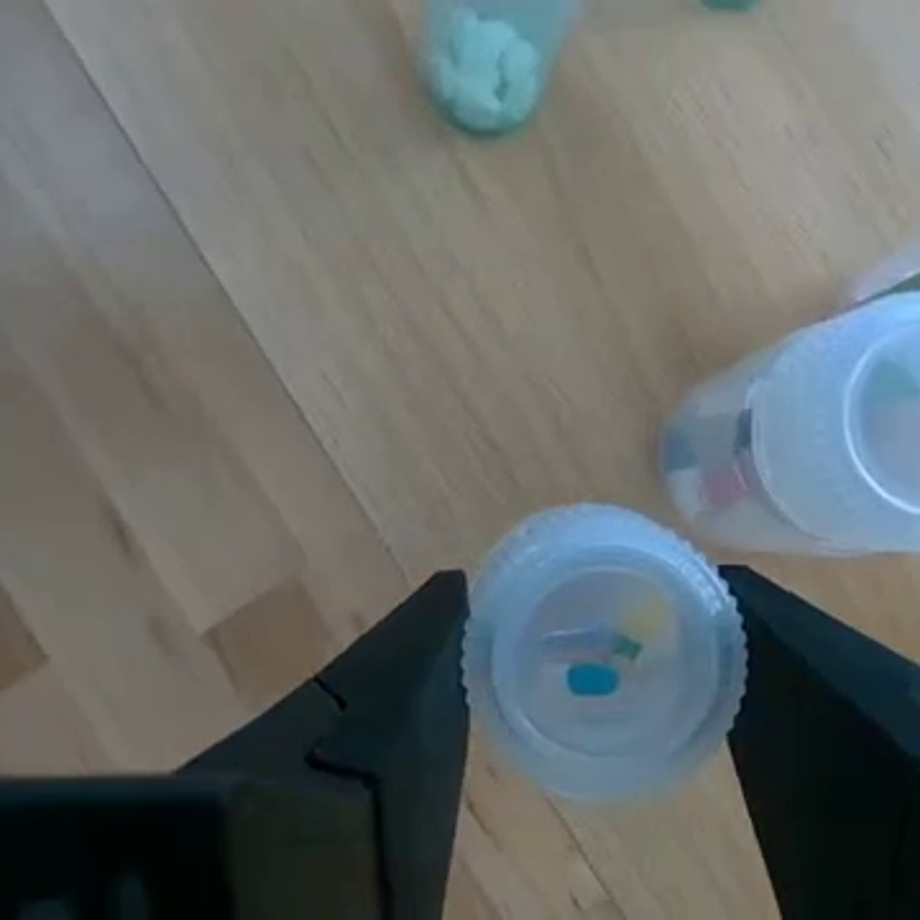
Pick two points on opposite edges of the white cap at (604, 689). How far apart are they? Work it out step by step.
Actual size ≈ 3.1 cm
Endpoints: (604, 507), (604, 798)
Size in pixels = 798 - 507 = 291 px
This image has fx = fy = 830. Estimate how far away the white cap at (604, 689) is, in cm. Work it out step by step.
Distance = focal length · actual size / size in pixels = 830 · 3.1 / 291 = 8.8 cm
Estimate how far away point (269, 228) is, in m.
0.148
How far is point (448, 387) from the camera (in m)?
0.151
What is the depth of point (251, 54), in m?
0.151
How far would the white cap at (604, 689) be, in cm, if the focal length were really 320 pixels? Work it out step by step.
Distance = focal length · actual size / size in pixels = 320 · 3.1 / 291 = 3.4 cm
